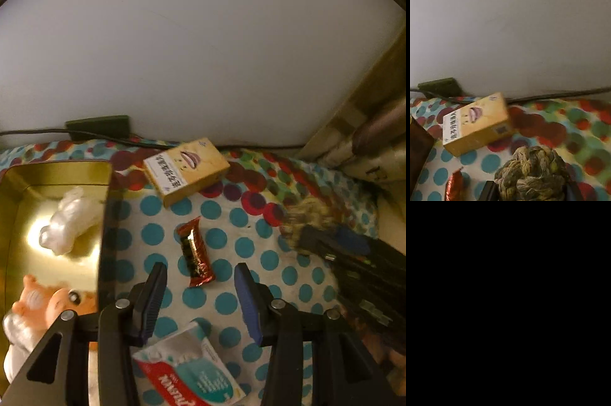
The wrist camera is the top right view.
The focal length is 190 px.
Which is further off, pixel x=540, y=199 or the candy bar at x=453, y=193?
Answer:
candy bar at x=453, y=193
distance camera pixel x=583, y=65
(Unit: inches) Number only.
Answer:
8.1
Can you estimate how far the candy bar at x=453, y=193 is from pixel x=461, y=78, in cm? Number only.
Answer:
18.4
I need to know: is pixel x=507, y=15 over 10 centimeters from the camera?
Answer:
yes
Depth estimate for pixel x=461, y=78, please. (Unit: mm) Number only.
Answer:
299
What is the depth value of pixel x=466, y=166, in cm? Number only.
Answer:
21.3
